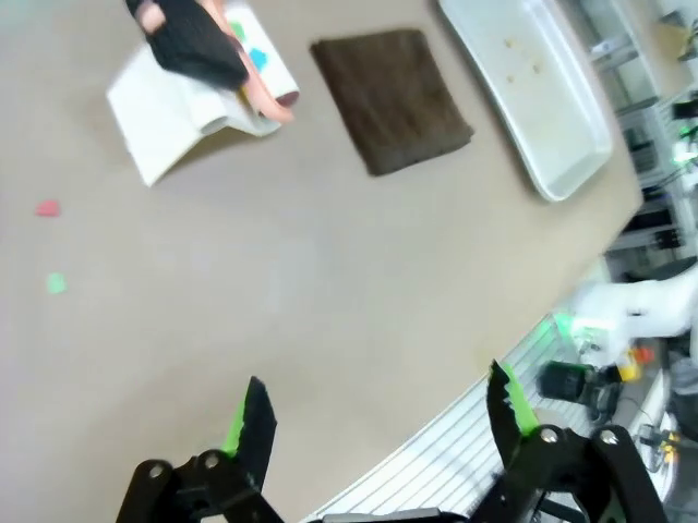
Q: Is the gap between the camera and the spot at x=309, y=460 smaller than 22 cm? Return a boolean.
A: false
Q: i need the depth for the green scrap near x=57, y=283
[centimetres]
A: 26.4
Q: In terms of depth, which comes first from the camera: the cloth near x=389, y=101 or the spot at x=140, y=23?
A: spot at x=140, y=23
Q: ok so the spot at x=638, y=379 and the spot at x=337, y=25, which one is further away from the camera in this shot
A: spot at x=638, y=379
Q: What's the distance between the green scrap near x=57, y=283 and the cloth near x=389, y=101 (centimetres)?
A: 38.4
